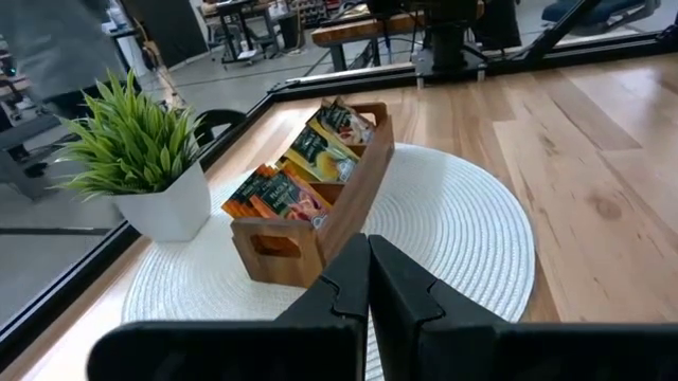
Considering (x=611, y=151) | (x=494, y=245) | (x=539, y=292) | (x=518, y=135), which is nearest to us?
(x=539, y=292)

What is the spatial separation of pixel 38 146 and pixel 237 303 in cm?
443.7

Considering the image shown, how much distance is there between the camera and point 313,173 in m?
0.320

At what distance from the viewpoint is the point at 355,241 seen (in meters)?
0.099

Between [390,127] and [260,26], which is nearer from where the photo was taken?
[390,127]

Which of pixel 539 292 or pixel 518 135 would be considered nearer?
pixel 539 292

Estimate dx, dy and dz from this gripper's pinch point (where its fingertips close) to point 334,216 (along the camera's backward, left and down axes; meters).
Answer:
(-0.166, 0.016, -0.001)

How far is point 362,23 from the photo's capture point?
5.245 ft

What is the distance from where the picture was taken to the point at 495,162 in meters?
0.381

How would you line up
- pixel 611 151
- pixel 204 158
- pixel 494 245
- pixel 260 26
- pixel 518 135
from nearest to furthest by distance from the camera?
pixel 494 245, pixel 611 151, pixel 518 135, pixel 204 158, pixel 260 26

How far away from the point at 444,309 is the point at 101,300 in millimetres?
358

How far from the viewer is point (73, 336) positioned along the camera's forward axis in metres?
0.283

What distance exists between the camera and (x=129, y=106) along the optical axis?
31.0 cm

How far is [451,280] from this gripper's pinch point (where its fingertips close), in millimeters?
168

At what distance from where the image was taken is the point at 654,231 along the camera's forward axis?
25.7 centimetres

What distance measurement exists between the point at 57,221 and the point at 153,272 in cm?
279.2

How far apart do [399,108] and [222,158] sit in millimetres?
300

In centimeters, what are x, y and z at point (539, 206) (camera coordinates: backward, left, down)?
(-30.5, -17.7, 1.2)

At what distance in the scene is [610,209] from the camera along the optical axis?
0.939 feet

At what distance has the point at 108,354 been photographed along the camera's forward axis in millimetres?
35

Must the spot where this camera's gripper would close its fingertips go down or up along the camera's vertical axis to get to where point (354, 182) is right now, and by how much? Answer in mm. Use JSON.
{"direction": "up", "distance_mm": 29}

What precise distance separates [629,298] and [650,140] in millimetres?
234

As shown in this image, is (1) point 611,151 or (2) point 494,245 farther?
(1) point 611,151

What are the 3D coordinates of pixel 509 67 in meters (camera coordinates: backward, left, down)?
(-0.608, -0.299, -0.226)

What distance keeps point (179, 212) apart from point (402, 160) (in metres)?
0.256

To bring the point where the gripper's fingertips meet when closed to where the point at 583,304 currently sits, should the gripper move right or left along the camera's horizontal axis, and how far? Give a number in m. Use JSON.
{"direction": "right", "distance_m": 0.146}

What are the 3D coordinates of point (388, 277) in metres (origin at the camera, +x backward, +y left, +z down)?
(-0.077, -0.010, 0.019)
